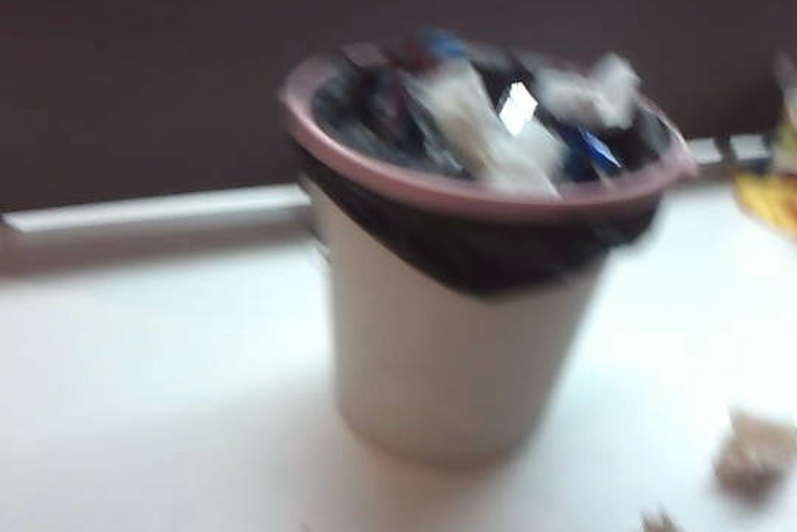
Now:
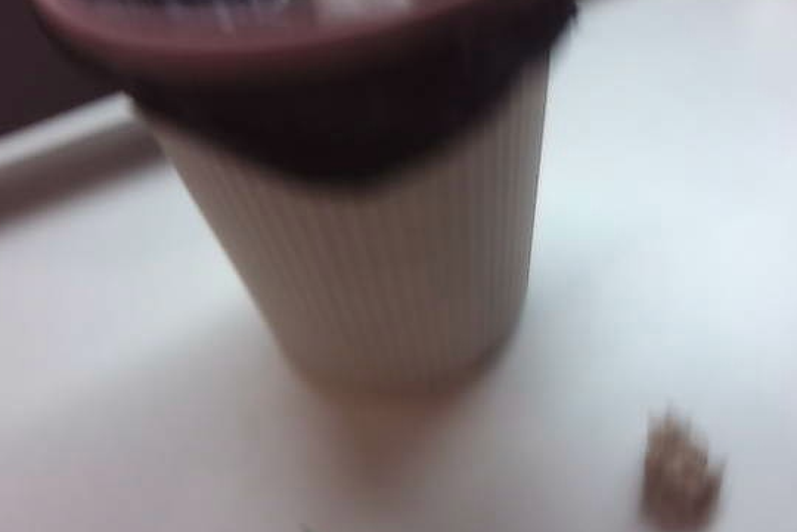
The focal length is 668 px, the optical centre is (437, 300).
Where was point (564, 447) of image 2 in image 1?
[575, 531]
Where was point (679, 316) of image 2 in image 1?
[673, 445]
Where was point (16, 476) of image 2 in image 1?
[95, 472]
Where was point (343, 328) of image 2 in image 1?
[420, 394]
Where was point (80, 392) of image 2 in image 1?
[160, 411]
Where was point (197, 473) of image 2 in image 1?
[259, 498]
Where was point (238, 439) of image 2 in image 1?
[298, 476]
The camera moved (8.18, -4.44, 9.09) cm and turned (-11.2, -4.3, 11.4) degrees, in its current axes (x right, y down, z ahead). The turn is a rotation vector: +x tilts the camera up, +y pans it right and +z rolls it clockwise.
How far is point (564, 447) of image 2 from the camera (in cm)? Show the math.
Match in image 1: (575, 531)
Lens distortion: small
Without the rotation = (575, 531) rotated by (11.2, 4.3, -11.4) degrees = (651, 361)
Parallax in x = 651 - 564 = 87 px
Pixels from centre = 651 - 437 = 214 px
Depth = (focal length · move right - pixels from centre · move ahead) / parallax = (668 · 8.18 - 214 · 9.09) / 87 = (5464.24 - 1945.26) / 87 = 3518.98 / 87 = 40.4 cm
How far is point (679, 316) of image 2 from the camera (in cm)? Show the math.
Match in image 1: (673, 445)
Lens distortion: small
Without the rotation = (673, 445) rotated by (11.2, 4.3, -11.4) degrees = (738, 261)
Parallax in x = 738 - 679 = 59 px
Pixels from centre = 738 - 437 = 301 px
Depth = (focal length · move right - pixels from centre · move ahead) / parallax = (668 · 8.18 - 301 · 9.09) / 59 = (5464.24 - 2736.09) / 59 = 2728.15 / 59 = 46.2 cm
